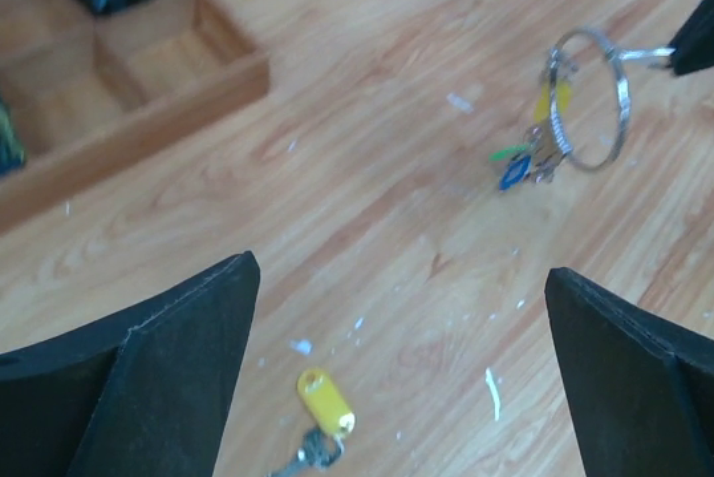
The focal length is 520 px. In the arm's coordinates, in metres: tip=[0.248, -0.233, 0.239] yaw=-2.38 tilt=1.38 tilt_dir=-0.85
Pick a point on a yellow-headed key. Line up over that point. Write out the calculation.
Yellow-headed key: pixel (320, 395)
Where the gripper would land: (341, 395)
Error right in the image ≈ -0.015 m
Error up in the image ≈ -0.001 m
Image right, in the arm's axes = (cos(yaw), sin(yaw)) = (cos(-2.38), sin(-2.38)) = (-0.724, -0.690)
Image up, in the arm's axes = (-sin(yaw), cos(yaw)) = (0.690, -0.724)
Move = error right × image right + error up × image up = -0.015 × (-0.724, -0.690) + (-0.001) × (0.690, -0.724) = (0.010, 0.011) m
Target = tip + move = (0.248, -0.233) + (0.010, 0.011) = (0.258, -0.222) m
Distance to move = √(0.010² + 0.011²) = 0.015 m
Already lined up (within 0.02 m)? 0.015 < 0.02, so yes
